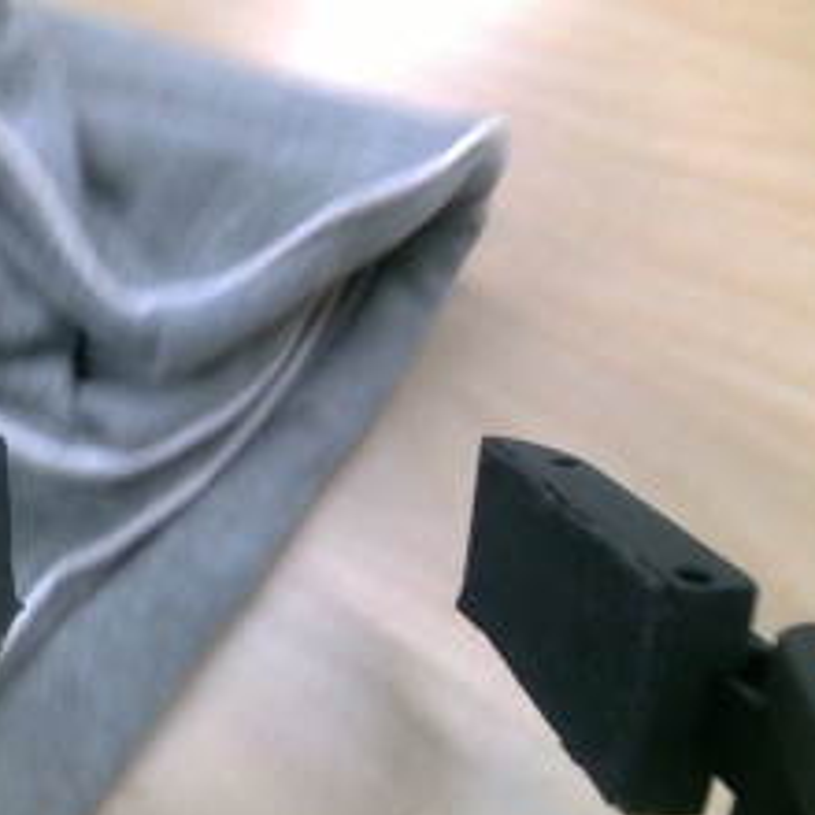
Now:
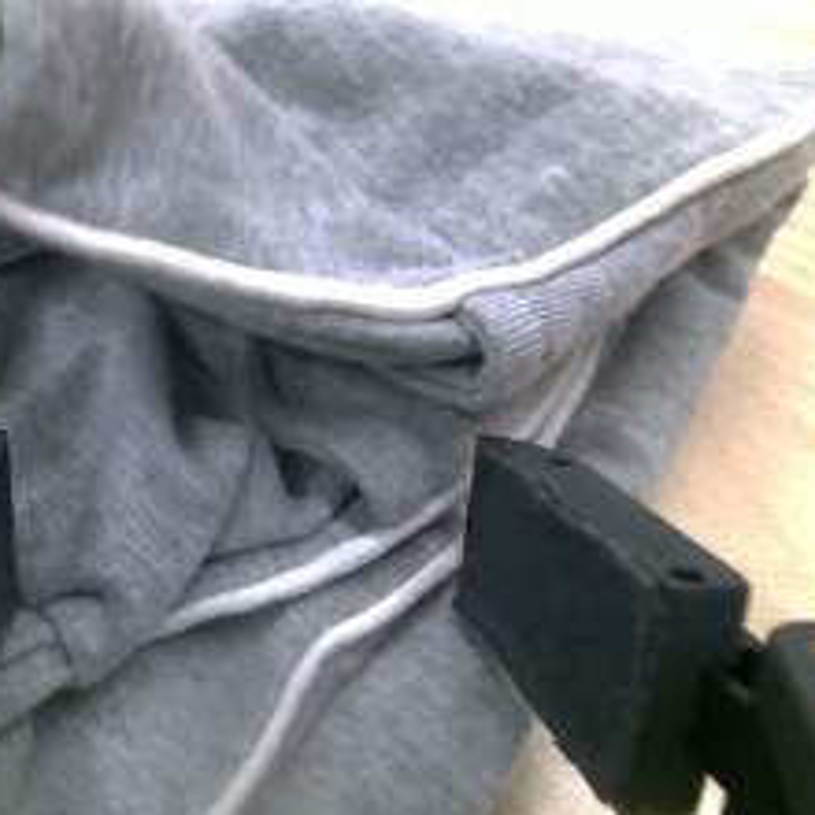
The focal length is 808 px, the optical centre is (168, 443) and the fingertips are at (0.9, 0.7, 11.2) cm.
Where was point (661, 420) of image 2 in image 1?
[349, 401]
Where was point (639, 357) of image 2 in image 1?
[348, 346]
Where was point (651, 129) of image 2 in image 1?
[306, 173]
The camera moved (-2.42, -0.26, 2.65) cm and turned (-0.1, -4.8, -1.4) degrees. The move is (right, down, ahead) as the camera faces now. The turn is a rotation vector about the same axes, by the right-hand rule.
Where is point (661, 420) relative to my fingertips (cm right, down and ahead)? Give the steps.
Match in image 1: (349, 401)
Lens distortion: small
Without the rotation = (349, 401) rotated by (0.1, 4.8, 1.4) degrees = (423, 404)
Disparity in x = 423 − 661 = -238 px
Pixels from centre = 423 − 168 = 255 px
Depth = (focal length × move right − pixels from centre × move ahead) ÷ disparity = (808 × (-2.42) − 255 × 2.65) ÷ (-238) = (-1955.36 − 675.75) ÷ (-238) = -2631.11 ÷ (-238) = 11.1 cm
Right of the camera = (x − centre x) × depth ÷ focal length = (661 − 168) × 11.1 ÷ 808 = 6.8 cm
Down from the camera = (y − centre y) × depth ÷ focal length = (420 − 443) × 11.1 ÷ 808 = -0.3 cm
Offset = (right, down, depth) − fingertips = (6.8, -0.3, 11.1) − (0.9, 0.7, 11.2) = (5.9, -1.0, -0.1) cm
If I closed now, would that point be between the fingertips? no
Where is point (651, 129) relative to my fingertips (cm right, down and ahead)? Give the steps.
Match in image 1: (306, 173)
Lens distortion: small
Without the rotation = (306, 173) rotated by (0.1, 4.8, 1.4) degrees = (384, 171)
Disparity in x = 384 − 651 = -267 px
Pixels from centre = 384 − 168 = 216 px
Depth = (focal length × move right − pixels from centre × move ahead) ÷ disparity = (808 × (-2.42) − 216 × 2.65) ÷ (-267) = (-1955.36 − 572.4) ÷ (-267) = -2527.76 ÷ (-267) = 9.5 cm
Right of the camera = (x − centre x) × depth ÷ focal length = (651 − 168) × 9.5 ÷ 808 = 5.7 cm
Down from the camera = (y − centre y) × depth ÷ focal length = (129 − 443) × 9.5 ÷ 808 = -3.7 cm
Offset = (right, down, depth) − fingertips = (5.7, -3.7, 9.5) − (0.9, 0.7, 11.2) = (4.8, -4.4, -1.7) cm
If I closed now, would that point be between the fingertips? no
